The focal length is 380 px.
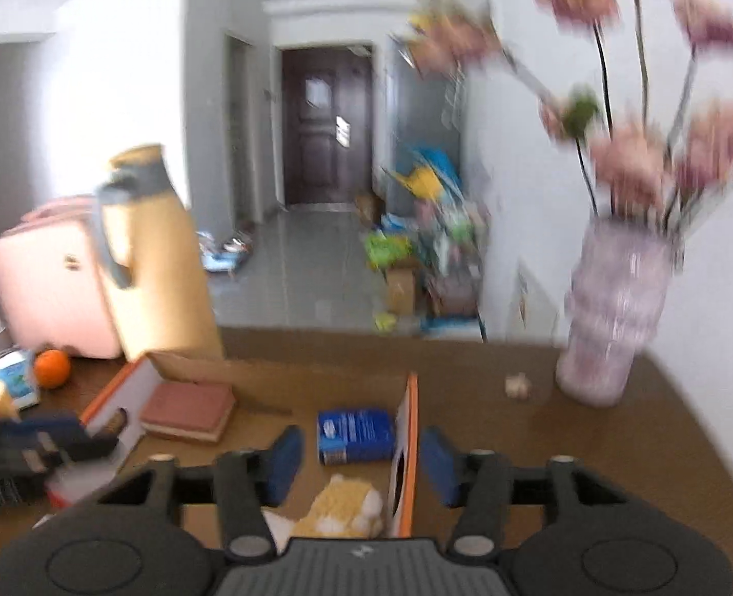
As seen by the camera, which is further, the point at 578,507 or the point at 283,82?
the point at 283,82

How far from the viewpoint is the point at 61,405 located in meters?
0.406

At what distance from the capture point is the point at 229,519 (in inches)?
2.45

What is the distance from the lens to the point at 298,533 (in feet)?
0.771

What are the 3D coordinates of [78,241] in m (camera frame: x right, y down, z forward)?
(-0.388, -0.090, 0.407)

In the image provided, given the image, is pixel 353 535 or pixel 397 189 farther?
pixel 397 189

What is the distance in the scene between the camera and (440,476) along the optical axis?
0.335 ft

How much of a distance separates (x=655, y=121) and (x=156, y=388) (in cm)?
93.2

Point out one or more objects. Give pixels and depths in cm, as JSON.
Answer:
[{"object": "yellow bottle", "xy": [158, 261], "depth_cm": 38.7}, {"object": "yellow-and-white plush toy", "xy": [342, 510], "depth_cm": 25.4}, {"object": "pink case", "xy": [50, 292], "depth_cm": 43.6}, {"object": "blue tissue pack", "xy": [355, 435], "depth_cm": 36.0}, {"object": "brown table", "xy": [619, 445], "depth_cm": 36.3}, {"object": "open cardboard box", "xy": [406, 435], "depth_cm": 32.0}]

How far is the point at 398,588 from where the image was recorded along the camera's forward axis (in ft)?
0.149

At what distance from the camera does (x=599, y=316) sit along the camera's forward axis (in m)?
0.396

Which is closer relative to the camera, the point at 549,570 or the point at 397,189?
the point at 549,570

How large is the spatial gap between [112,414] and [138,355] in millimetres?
86

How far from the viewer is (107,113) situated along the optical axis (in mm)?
2190

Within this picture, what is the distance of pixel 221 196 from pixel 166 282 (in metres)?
3.042

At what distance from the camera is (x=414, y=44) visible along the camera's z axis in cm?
25.1

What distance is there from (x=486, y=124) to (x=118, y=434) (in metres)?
2.196

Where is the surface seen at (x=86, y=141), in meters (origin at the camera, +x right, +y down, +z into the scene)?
(-2.233, -1.347, 2.282)
